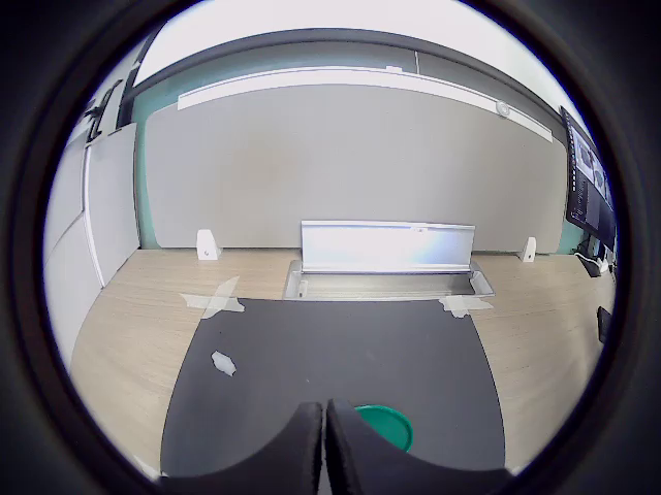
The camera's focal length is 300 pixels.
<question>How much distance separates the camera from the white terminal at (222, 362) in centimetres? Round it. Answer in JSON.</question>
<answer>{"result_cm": 31}</answer>
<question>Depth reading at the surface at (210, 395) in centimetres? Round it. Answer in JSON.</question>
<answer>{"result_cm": 26}</answer>
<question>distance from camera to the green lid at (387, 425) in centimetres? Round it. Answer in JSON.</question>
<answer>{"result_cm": 24}</answer>
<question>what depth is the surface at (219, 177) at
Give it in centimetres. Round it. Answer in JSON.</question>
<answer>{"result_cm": 45}</answer>
